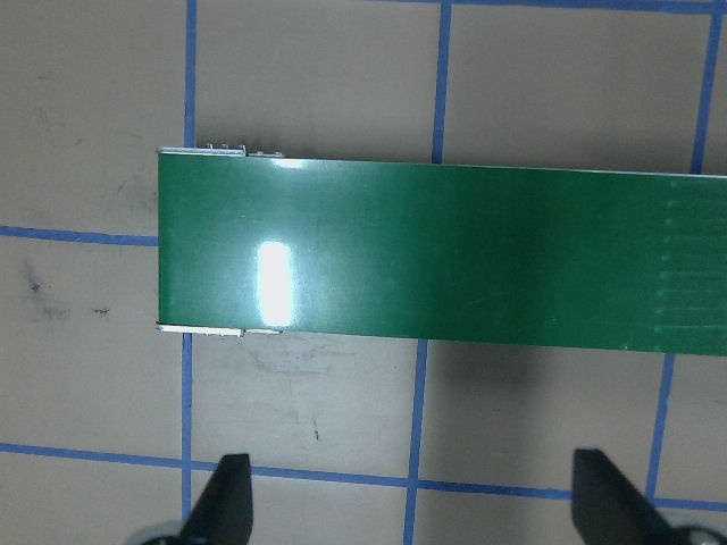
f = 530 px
Q1. Of the two, the point at (295, 341) and the point at (356, 302), which is closest to the camera?
[1] the point at (295, 341)
[2] the point at (356, 302)
A1. 2

Q2. Please estimate how far the point at (356, 302) lies from the point at (10, 134).
[1] 15.5 inches
[2] 29.0 inches
A2. 1

Q3. depth from camera for the point at (10, 134)
[1] 20.7 inches
[2] 5.8 inches
[3] 13.5 inches
[4] 8.8 inches
A3. 1

Q4. Report the depth difference of the point at (17, 114) with respect to the point at (546, 225).
[1] 2.0 inches
[2] 3.6 inches
[3] 6.7 inches
A4. 2

Q5. Guess how far the point at (571, 291) is from the lens.
[1] 17.2 inches
[2] 26.2 inches
A5. 1

Q6. Please determine how far apart the point at (666, 336) and the point at (295, 341) are.
[1] 23.5 inches
[2] 13.3 inches
A6. 2

Q7. Depth reading at the point at (666, 336)?
[1] 17.2 inches
[2] 2.1 inches
[3] 4.2 inches
[4] 8.5 inches
A7. 1

